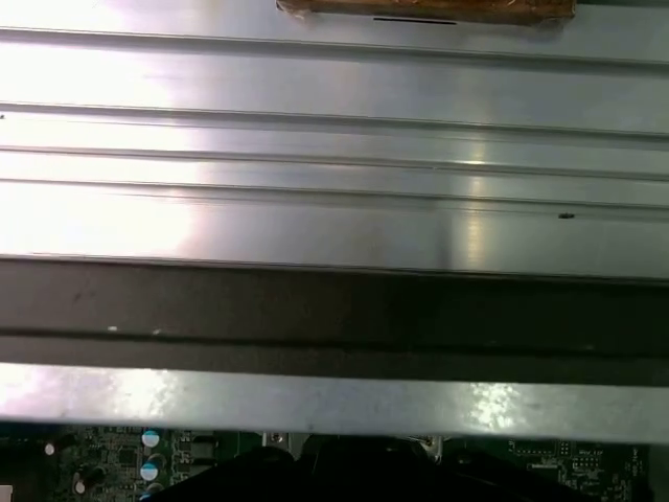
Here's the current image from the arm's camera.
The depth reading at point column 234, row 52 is 22.2 cm.
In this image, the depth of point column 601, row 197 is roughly 23.1 cm.
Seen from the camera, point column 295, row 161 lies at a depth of 22.7 cm.
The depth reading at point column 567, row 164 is 22.9 cm.
